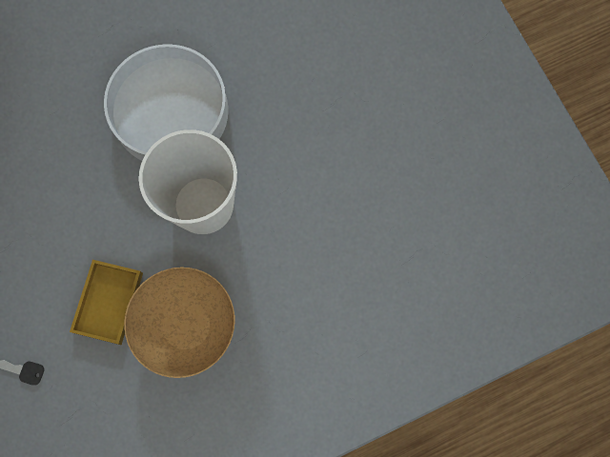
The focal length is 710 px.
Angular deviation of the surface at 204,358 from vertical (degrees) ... 42
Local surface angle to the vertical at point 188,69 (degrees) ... 90
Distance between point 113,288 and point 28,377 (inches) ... 4.3
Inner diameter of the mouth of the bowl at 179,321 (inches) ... 3.7
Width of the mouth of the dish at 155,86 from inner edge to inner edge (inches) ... 4.4
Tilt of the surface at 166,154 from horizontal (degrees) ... 82
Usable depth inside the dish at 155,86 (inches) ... 0.9
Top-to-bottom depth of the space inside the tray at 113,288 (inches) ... 0.3
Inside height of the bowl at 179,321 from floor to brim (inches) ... 1.4
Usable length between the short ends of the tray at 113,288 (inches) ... 2.5
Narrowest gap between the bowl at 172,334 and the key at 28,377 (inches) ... 3.6
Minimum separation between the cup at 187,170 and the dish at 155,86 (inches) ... 0.5
